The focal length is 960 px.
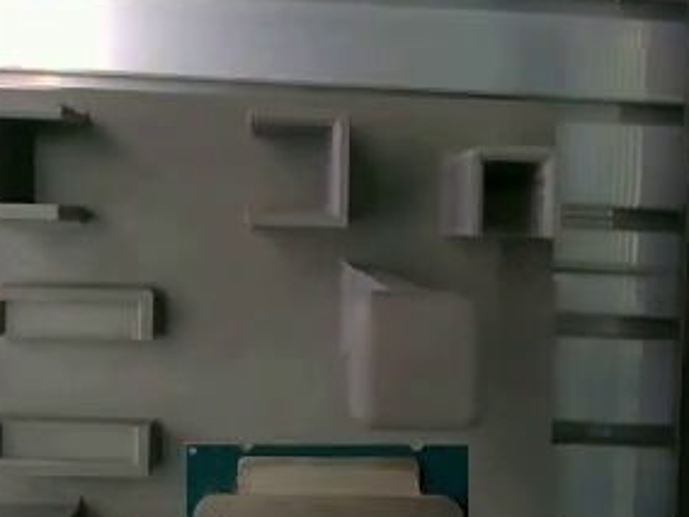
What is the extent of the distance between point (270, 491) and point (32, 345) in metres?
0.22

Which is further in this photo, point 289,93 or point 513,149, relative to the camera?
point 289,93

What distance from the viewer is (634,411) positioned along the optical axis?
36.6 cm

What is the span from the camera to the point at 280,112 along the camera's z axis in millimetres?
310

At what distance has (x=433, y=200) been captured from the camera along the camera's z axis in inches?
13.82

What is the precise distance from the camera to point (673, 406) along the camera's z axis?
1.200 ft

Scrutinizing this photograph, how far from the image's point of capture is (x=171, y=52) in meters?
0.35

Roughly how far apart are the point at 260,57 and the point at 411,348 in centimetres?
17.3

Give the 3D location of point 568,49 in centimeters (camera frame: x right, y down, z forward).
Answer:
(8.3, -7.8, 35.7)

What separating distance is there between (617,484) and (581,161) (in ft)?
0.39

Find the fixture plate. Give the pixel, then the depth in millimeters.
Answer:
[124, 314], 335 millimeters

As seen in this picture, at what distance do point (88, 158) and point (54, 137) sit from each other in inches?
0.58

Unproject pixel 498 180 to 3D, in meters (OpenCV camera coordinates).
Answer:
(0.054, -0.028, 0.339)

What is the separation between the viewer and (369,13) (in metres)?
0.35

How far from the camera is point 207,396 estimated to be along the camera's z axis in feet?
1.14

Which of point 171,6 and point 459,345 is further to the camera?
point 171,6

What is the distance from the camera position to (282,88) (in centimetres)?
35.1

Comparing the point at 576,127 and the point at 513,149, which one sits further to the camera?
the point at 576,127
